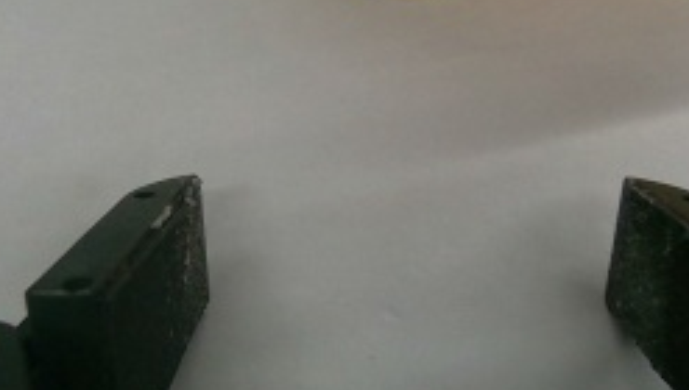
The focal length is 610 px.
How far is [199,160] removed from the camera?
11.6 cm

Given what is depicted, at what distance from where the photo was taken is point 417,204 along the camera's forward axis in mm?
112

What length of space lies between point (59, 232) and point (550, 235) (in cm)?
8.9

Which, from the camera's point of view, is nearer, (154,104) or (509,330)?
(509,330)

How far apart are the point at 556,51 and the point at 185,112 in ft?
0.258

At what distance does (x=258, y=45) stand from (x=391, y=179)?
0.043 meters

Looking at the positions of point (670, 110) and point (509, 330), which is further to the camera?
point (670, 110)

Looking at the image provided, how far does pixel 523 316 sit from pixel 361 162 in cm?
4.0

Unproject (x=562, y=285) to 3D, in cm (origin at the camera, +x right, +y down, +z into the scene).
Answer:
(3.8, 1.6, 10.5)

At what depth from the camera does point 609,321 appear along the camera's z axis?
102mm

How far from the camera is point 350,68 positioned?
126 mm

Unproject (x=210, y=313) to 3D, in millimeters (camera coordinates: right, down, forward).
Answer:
(-23, 20, 103)

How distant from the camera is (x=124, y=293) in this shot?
0.065 metres

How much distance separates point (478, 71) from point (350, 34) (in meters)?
0.028

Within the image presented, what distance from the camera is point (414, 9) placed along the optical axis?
5.25 inches

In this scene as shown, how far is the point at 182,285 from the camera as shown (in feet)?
0.272

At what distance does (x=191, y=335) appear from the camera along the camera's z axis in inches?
3.74

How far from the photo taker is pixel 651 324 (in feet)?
0.268

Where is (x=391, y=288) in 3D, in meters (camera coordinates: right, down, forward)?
(0.008, 0.016, 0.104)

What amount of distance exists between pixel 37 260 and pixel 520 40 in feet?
0.345
